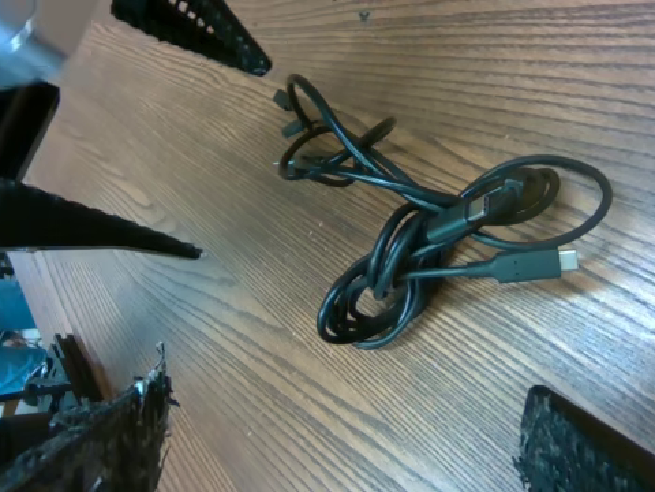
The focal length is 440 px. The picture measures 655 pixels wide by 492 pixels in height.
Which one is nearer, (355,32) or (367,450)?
(367,450)

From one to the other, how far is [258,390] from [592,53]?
0.300 metres

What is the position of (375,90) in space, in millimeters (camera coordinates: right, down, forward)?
(35, -109, 311)

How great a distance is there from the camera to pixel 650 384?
0.179 meters

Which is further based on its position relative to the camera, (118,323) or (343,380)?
(118,323)

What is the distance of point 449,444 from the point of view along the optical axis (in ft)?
0.757

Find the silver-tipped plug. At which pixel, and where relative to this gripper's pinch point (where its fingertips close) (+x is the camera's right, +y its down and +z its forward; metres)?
(565,260), offset (0.103, -0.028, 0.100)

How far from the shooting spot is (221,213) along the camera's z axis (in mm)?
403

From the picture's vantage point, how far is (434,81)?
0.917 feet

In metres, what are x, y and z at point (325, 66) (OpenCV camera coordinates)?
(-0.001, -0.142, 0.350)

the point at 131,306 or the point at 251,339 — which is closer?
the point at 251,339

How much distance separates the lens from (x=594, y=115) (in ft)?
0.698

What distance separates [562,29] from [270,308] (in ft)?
0.853

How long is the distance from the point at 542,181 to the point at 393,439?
0.164 metres

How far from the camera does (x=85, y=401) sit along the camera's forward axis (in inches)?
18.17

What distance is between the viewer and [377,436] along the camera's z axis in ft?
0.853

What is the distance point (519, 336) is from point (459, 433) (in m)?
0.060

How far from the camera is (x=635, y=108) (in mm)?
202
